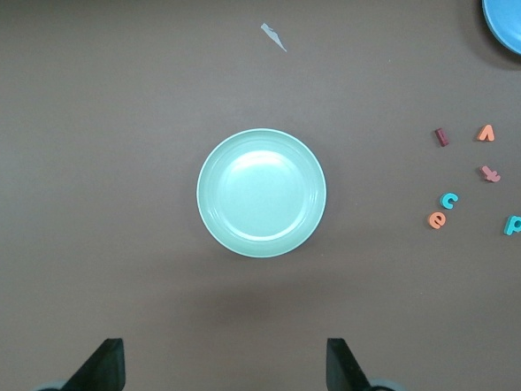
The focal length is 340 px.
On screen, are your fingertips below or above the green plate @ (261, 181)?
below
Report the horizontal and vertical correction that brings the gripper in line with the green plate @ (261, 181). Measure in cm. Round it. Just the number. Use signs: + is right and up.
[+3, +8]
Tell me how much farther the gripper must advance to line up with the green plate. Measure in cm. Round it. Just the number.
38
